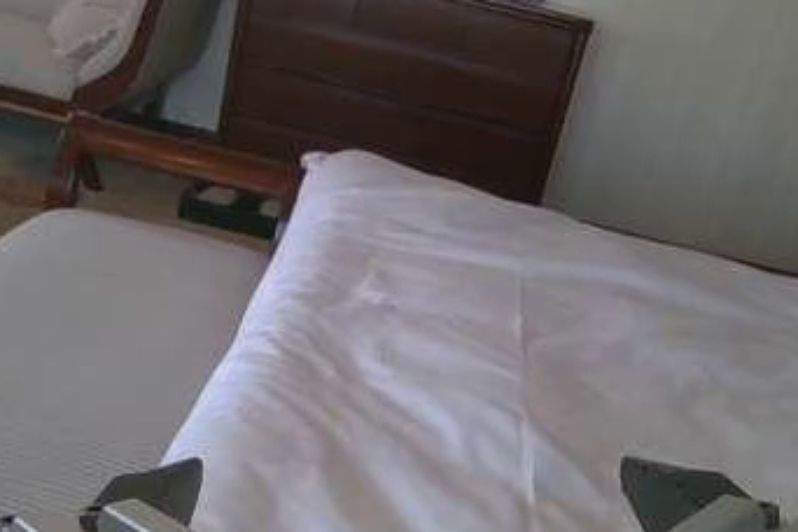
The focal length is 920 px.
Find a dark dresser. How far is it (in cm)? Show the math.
Location: (439, 73)
Endpoints: (233, 40), (569, 99)
Size in pixels = sqrt((569 - 233)**2 + (99 - 40)**2) = 341 px
Real size ~ 114.3 cm
Distance from the camera = focal length * real size / size in pixels = 920 * 114.3 / 341 = 308.4 cm
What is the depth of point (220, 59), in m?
3.490
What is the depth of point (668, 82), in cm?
345.7
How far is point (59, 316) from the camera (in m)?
1.287
